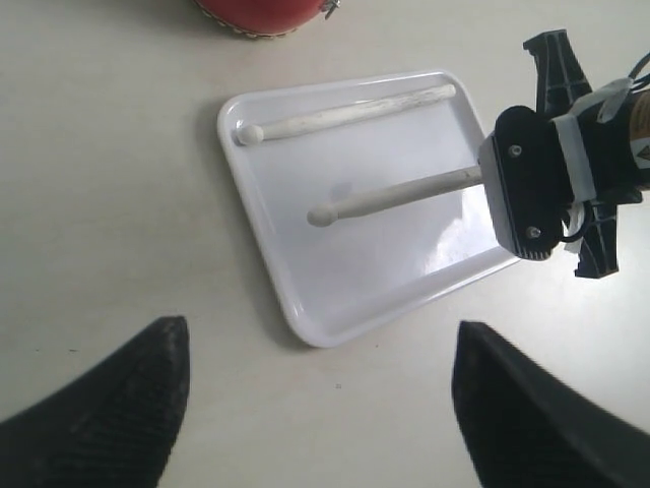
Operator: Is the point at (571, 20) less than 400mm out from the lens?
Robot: No.
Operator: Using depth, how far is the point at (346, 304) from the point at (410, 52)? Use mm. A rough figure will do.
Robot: 261mm.
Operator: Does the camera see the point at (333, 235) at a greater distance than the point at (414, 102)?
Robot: No.
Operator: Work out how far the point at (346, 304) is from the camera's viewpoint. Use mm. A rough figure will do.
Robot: 370mm.
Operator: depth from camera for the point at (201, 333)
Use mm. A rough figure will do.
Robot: 319mm.
